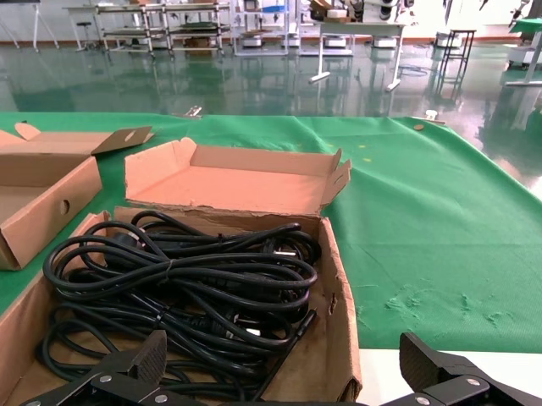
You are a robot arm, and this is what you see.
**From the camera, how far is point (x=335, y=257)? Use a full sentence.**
In this image, the depth of point (x=335, y=257) is roughly 287 mm.

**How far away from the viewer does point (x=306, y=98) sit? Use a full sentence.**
The picture puts point (x=306, y=98) at a depth of 3168 mm.

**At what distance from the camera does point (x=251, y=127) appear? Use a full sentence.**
From the look of it, point (x=251, y=127) is 678 mm from the camera.

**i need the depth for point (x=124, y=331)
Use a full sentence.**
From where the picture was taken, point (x=124, y=331) is about 259 mm away.

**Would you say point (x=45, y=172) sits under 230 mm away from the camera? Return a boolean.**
False

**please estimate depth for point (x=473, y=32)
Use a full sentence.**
The picture puts point (x=473, y=32) at a depth of 3732 mm.

